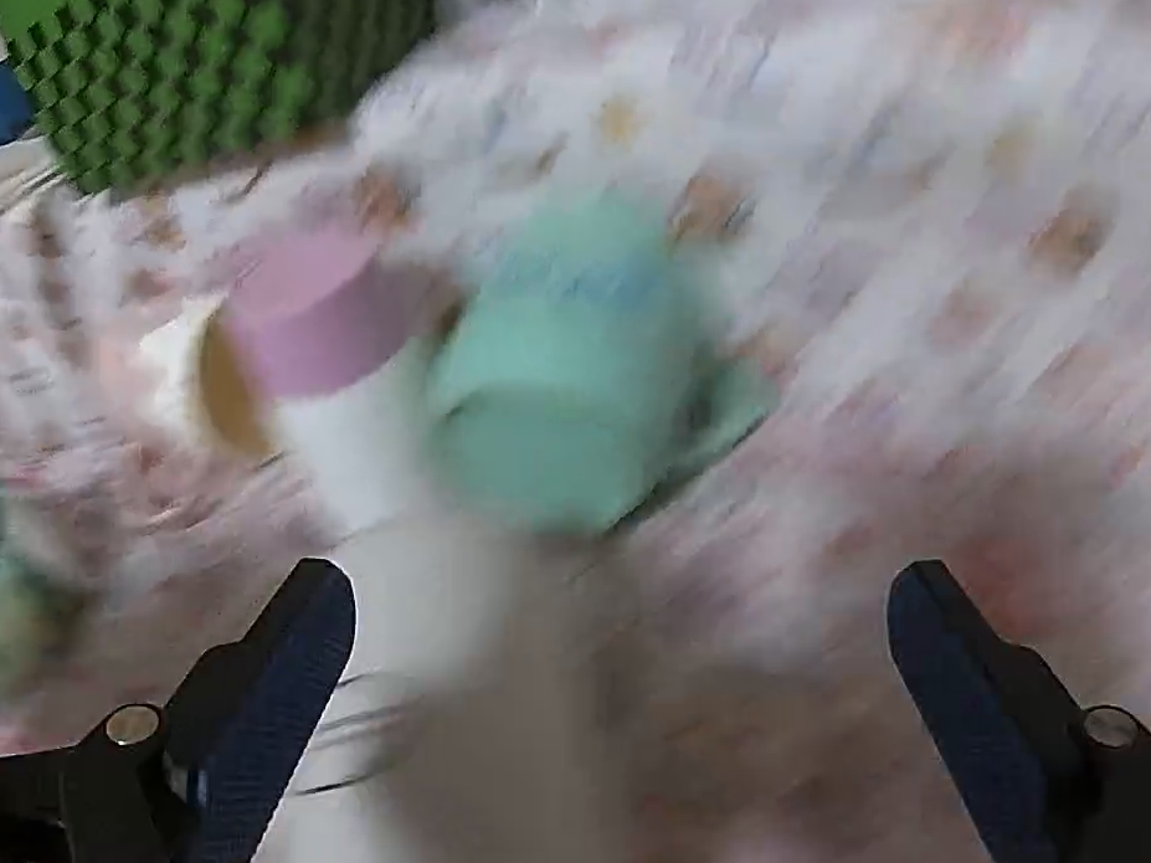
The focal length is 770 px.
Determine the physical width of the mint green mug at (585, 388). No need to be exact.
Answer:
109 mm
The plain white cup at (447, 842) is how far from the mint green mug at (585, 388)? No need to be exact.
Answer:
136 mm
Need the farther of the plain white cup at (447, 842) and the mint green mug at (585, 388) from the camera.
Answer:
the mint green mug
